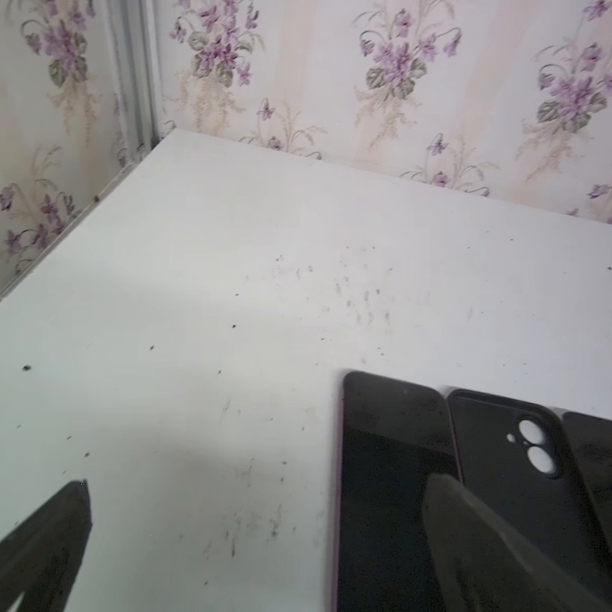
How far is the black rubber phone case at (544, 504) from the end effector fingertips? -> Around 202 mm, I'd say.
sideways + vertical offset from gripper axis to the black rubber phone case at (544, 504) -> Shift 164 mm to the right and 98 mm down.
